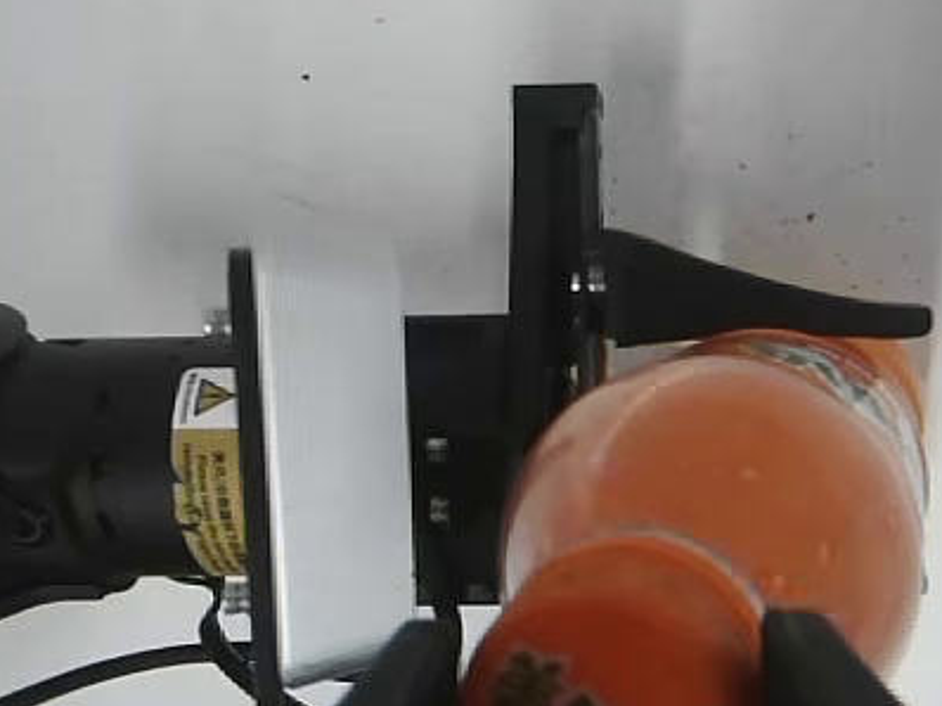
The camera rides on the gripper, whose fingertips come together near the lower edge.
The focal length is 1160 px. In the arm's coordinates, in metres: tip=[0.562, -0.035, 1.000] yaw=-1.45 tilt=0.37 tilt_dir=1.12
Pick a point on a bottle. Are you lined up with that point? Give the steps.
Bottle: at (742, 477)
Spot straight below the gripper: (612, 698)
Offset right in the picture ≈ 0.008 m
Offset up in the picture ≈ 0.019 m
Picture right, in the arm's axes = (cos(yaw), sin(yaw)) = (cos(-1.45), sin(-1.45)) = (0.121, -0.993)
Picture up, in the arm's axes = (-sin(yaw), cos(yaw)) = (0.993, 0.121)
Move = offset right × picture right + offset up × picture up = 0.008 × (0.121, -0.993) + 0.019 × (0.993, 0.121) = (0.020, -0.006) m
New position = tip + move = (0.562, -0.035) + (0.020, -0.006) = (0.582, -0.041) m
Length of the move = √(0.020² + (-0.006)²) = 0.021 m
Lined up (within 0.02 m)? 0.021 ≥ 0.02, so no
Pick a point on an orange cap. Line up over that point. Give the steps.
Orange cap: at (609, 700)
Spot straight below the gripper: (612, 698)
Offset right in the picture ≈ 0.004 m
Offset up in the picture ≈ 0.007 m
Picture right, in the arm's axes = (cos(yaw), sin(yaw)) = (cos(-1.45), sin(-1.45)) = (0.121, -0.993)
Picture up, in the arm's axes = (-sin(yaw), cos(yaw)) = (0.993, 0.121)
Move = offset right × picture right + offset up × picture up = 0.004 × (0.121, -0.993) + 0.007 × (0.993, 0.121) = (0.007, -0.003) m
New position = tip + move = (0.562, -0.035) + (0.007, -0.003) = (0.569, -0.038) m
Length of the move = √(0.007² + (-0.003)²) = 0.008 m
Lined up before the move (within 0.02 m)? 0.008 < 0.02, so yes
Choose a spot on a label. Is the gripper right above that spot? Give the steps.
Label: at (204, 418)
Spot straight below the gripper: (612, 698)
Offset right in the picture ≈ -0.109 m
Offset up in the picture ≈ 0.007 m
Picture right, in the arm's axes = (cos(yaw), sin(yaw)) = (cos(-1.45), sin(-1.45)) = (0.121, -0.993)
Picture up, in the arm's axes = (-sin(yaw), cos(yaw)) = (0.993, 0.121)
Move = offset right × picture right + offset up × picture up = -0.109 × (0.121, -0.993) + 0.007 × (0.993, 0.121) = (-0.006, 0.109) m
New position = tip + move = (0.562, -0.035) + (-0.006, 0.109) = (0.556, 0.074) m
Length of the move = √((-0.006)² + 0.109²) = 0.109 m
Lined up (within 0.02 m)? 0.109 ≥ 0.02, so no
